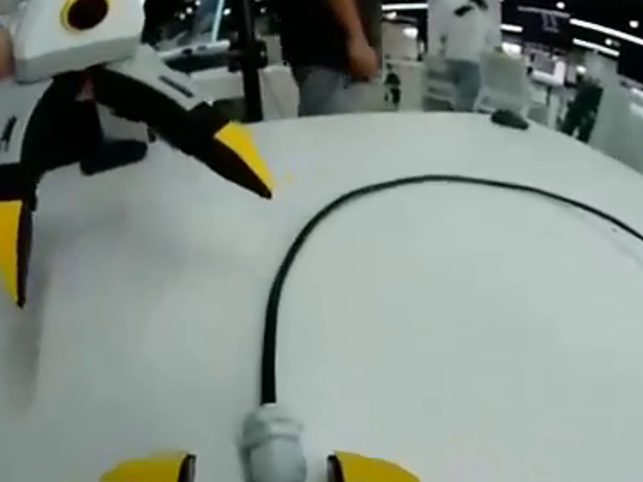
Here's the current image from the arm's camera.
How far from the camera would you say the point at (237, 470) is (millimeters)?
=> The depth is 110 millimeters.
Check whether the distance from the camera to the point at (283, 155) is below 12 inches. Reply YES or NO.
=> NO
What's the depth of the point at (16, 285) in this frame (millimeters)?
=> Somewhere near 114 millimeters.
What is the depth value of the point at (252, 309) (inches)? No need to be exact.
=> The depth is 7 inches.
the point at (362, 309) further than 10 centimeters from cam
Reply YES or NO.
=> YES
